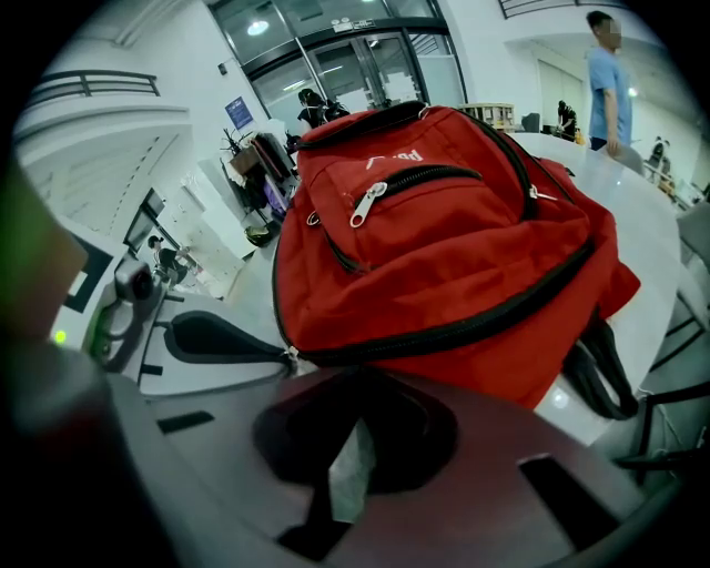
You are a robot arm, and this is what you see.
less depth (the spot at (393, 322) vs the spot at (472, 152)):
The spot at (393, 322).
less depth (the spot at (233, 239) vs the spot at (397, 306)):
The spot at (397, 306).
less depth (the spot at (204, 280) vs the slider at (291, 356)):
The slider at (291, 356).
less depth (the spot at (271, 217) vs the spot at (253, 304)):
The spot at (253, 304).
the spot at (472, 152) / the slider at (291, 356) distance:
0.266 metres.
